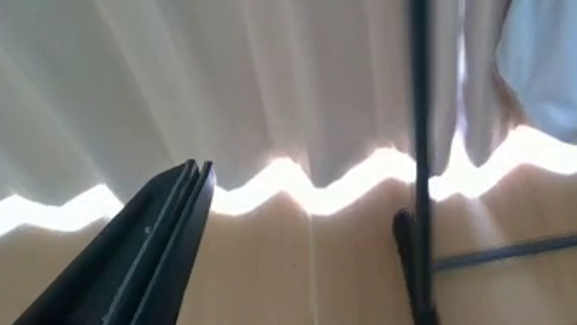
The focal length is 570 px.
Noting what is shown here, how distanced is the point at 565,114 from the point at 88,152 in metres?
0.750

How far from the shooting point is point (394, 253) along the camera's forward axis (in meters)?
0.935

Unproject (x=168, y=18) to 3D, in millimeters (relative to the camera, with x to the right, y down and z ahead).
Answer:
(-157, -193, 804)

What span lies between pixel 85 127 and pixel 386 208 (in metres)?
0.512

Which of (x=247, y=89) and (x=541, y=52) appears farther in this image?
(x=247, y=89)

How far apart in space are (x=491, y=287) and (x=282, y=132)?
438 mm

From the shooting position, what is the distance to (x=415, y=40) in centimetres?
46.3

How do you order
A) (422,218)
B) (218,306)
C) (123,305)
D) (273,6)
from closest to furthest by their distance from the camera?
(123,305), (422,218), (273,6), (218,306)

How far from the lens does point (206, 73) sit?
0.883m

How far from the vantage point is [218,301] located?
95.4cm

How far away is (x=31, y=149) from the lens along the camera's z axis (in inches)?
39.73

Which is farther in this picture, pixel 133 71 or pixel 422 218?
pixel 133 71

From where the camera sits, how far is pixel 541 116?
72.8cm

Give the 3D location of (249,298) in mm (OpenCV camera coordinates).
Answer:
(-63, 225, 945)

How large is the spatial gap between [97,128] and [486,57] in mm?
625

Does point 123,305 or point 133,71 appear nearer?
point 123,305

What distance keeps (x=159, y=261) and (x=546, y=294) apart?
0.848 m

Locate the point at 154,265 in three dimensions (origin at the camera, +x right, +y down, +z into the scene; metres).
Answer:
(-0.028, 0.022, 0.124)

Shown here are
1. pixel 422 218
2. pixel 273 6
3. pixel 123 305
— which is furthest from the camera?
pixel 273 6

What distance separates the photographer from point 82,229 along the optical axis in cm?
111.7

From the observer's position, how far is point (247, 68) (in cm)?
90.0

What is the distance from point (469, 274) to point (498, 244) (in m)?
0.076

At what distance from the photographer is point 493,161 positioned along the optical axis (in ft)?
3.240
